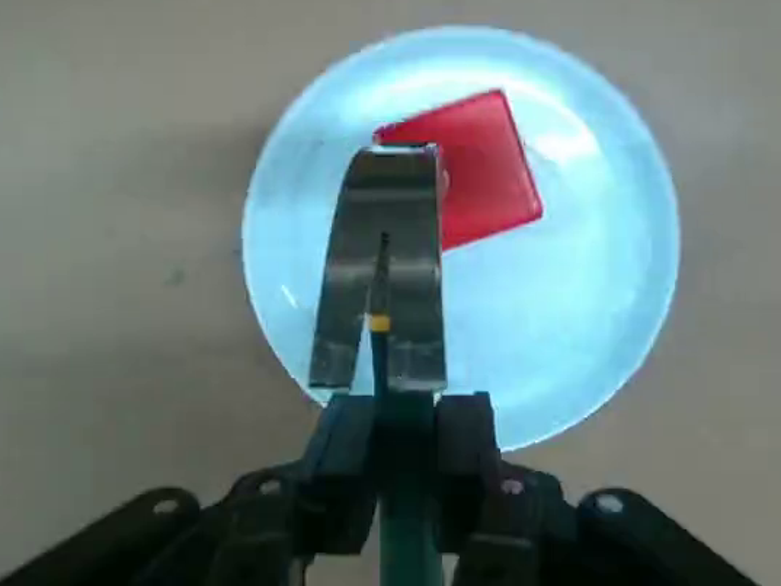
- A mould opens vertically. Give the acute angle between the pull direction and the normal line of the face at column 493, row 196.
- 2 degrees.
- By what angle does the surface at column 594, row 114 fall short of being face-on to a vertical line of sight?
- 25 degrees.
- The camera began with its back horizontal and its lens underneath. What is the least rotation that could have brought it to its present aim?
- 16 degrees.
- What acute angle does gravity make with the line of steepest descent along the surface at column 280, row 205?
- 67 degrees.
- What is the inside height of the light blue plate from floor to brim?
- 1.6 centimetres.
